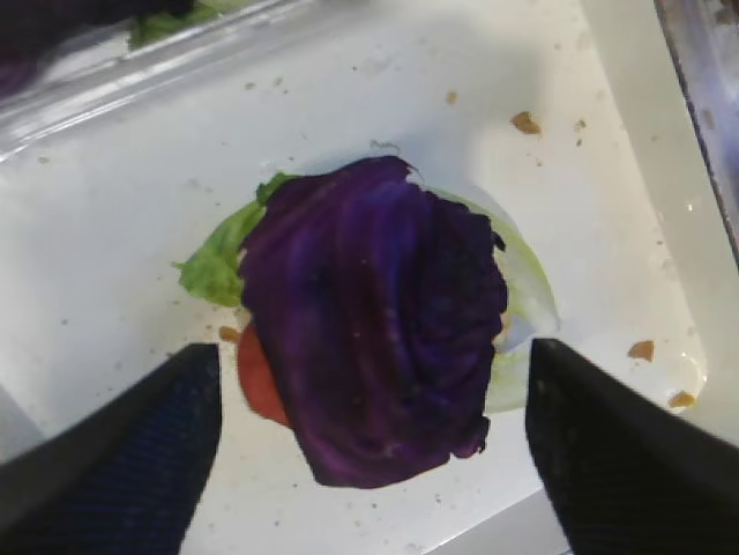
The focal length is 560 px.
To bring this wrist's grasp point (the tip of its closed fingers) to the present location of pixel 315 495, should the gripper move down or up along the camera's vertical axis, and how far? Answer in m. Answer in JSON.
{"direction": "down", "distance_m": 0.068}

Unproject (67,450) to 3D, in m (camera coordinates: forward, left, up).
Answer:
(0.076, 0.041, -0.027)

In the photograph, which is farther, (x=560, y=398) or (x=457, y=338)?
(x=457, y=338)

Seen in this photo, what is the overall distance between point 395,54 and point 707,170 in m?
0.116

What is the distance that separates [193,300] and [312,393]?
6.3 centimetres

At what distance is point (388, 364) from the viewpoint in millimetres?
149

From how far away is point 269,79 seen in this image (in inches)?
7.01

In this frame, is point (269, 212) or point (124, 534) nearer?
point (124, 534)

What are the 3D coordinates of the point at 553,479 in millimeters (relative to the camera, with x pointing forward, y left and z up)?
(107, -34, -43)

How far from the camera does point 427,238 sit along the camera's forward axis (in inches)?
6.05

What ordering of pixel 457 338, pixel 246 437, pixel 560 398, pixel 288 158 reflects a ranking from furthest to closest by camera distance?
1. pixel 246 437
2. pixel 288 158
3. pixel 457 338
4. pixel 560 398

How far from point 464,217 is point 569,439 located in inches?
2.93

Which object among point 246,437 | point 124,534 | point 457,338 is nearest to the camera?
point 124,534

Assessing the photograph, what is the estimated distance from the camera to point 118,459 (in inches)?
3.01

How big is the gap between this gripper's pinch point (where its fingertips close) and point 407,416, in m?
0.037

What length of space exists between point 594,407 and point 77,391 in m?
0.176

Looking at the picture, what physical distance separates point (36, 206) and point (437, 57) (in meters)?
0.135

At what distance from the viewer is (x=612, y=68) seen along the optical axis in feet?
0.628

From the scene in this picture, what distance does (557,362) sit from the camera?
104 millimetres

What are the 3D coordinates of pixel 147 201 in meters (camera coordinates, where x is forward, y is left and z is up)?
(0.183, 0.072, 0.016)

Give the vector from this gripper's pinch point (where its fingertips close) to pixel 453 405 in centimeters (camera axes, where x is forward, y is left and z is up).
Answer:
(3.5, -2.2, -1.4)

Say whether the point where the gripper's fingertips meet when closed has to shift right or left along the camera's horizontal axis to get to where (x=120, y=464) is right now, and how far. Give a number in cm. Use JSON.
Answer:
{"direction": "left", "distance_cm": 3.5}

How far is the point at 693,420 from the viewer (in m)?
0.239

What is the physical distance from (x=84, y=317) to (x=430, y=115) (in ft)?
0.439

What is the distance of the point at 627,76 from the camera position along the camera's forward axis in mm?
190

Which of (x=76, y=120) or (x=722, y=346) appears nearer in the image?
(x=76, y=120)

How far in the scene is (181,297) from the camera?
7.64 inches
